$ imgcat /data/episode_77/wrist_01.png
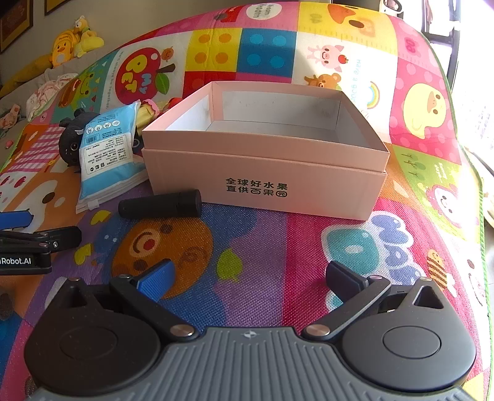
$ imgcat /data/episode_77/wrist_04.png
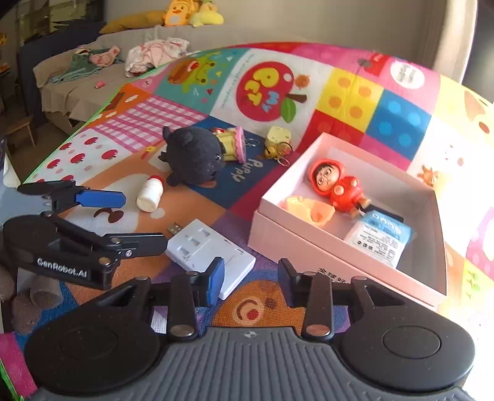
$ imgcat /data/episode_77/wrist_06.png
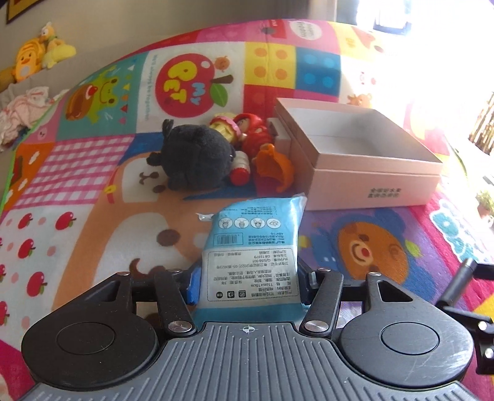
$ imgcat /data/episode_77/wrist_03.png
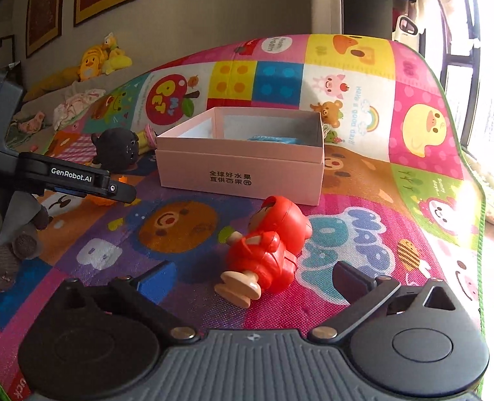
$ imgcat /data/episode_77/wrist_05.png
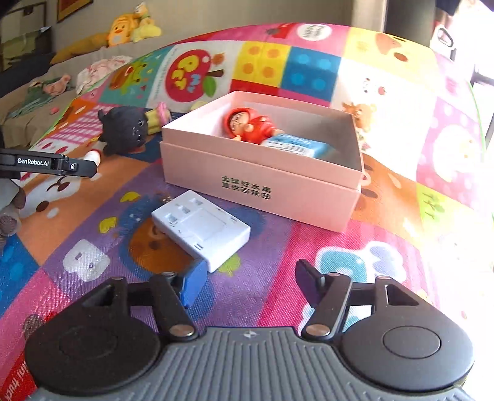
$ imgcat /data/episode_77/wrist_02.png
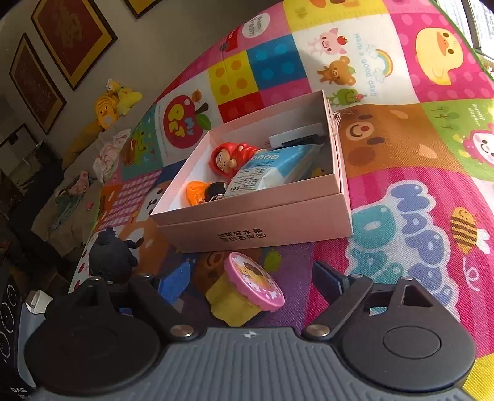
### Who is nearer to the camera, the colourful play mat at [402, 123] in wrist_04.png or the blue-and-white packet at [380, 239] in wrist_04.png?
blue-and-white packet

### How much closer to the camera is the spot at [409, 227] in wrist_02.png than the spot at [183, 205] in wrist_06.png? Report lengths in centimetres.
8

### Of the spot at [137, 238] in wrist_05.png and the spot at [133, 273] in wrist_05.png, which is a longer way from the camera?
spot at [137, 238] in wrist_05.png

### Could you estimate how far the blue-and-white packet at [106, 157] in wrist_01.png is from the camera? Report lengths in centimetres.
20

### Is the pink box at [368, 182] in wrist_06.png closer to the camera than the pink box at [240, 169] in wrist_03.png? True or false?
true

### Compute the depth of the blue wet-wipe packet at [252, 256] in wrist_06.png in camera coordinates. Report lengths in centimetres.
12

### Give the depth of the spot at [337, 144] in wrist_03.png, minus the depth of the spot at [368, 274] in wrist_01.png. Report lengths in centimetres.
31

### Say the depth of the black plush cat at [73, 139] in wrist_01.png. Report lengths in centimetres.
21

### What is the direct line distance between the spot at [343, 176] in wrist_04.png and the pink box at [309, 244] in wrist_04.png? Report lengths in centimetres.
14

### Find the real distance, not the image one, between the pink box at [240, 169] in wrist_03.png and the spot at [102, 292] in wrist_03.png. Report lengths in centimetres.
20

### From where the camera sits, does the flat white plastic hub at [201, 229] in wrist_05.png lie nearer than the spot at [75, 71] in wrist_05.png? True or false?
true

